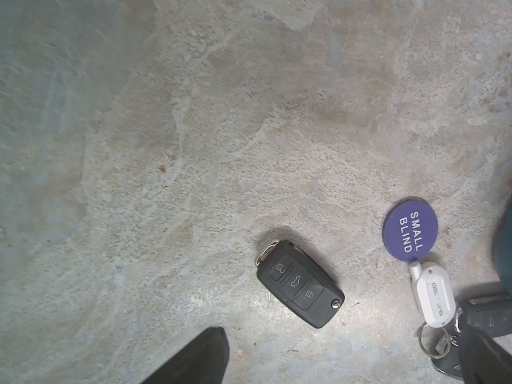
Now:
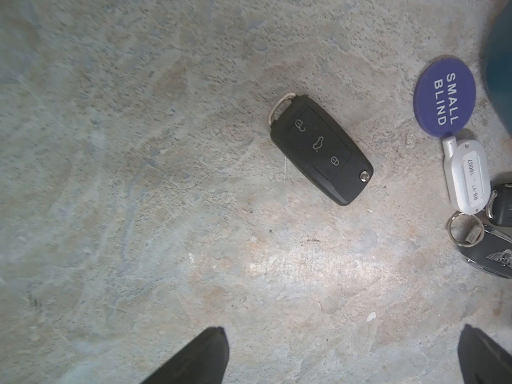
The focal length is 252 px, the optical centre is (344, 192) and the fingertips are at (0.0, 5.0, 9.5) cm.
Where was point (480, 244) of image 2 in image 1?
[447, 356]
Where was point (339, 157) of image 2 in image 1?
[313, 291]
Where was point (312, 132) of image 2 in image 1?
[291, 273]
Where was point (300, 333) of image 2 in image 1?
out of view
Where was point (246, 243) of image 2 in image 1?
[233, 355]
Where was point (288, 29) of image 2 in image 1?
[275, 189]
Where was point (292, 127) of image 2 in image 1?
[274, 269]
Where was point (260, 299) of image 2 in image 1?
out of view
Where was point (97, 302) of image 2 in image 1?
out of view
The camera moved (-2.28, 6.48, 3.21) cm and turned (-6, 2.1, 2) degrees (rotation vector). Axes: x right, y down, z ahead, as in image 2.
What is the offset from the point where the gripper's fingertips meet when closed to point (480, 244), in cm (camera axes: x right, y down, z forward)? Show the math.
In image 1: (447, 356)
Lens distortion: small, but non-square pixels can throw off triangulation
Estimated depth ≈ 19.7 cm
Right of the camera ≈ 10.7 cm
Down from the camera ≈ 3.8 cm
From the fingertips = (right, down, depth) − fingertips = (10.7, 3.8, 19.7) − (0.0, 5.0, 9.5) = (10.7, -1.2, 10.2) cm
Between the fingers? no
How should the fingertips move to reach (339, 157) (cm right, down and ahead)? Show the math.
In image 1: (313, 291)
Lens distortion: small, but non-square pixels can throw off triangulation
Estimated depth ≈ 14.6 cm
Right of the camera = (x − centre x) × depth ÷ focal length = (339 − 344) × 14.6 ÷ 252 = -0.3 cm
Down from the camera = (y − centre y) × depth ÷ focal length = (157 − 192) × 14.6 ÷ 252 = -2.0 cm
From the fingertips = (right, down, depth) − fingertips = (-0.3, -2.0, 14.6) − (0.0, 5.0, 9.5) = (-0.3, -7.0, 5.1) cm
Between the fingers? no
